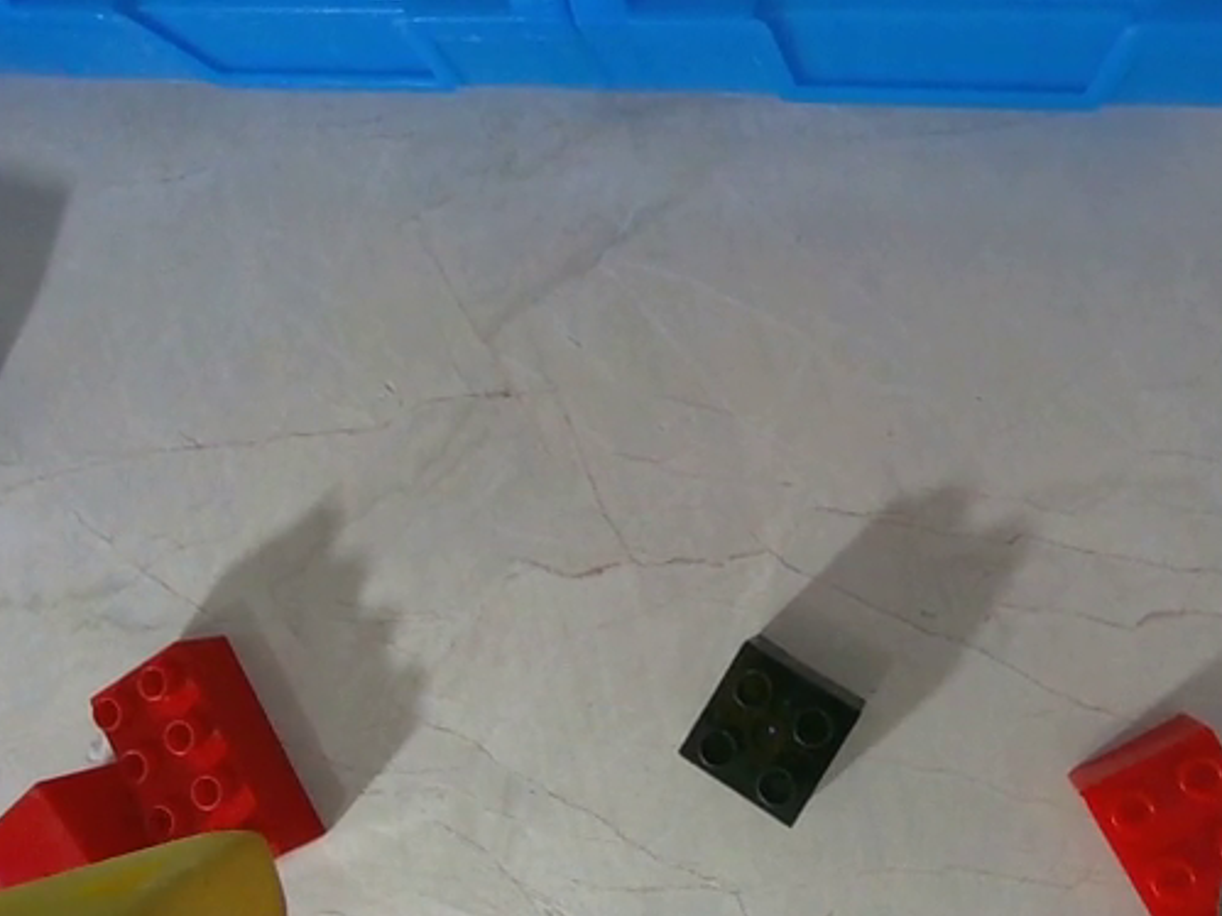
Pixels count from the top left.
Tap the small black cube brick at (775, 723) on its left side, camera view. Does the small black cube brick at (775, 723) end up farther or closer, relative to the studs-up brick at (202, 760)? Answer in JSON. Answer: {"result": "farther"}
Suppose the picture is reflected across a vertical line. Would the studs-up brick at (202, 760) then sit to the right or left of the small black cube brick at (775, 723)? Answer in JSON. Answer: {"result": "right"}
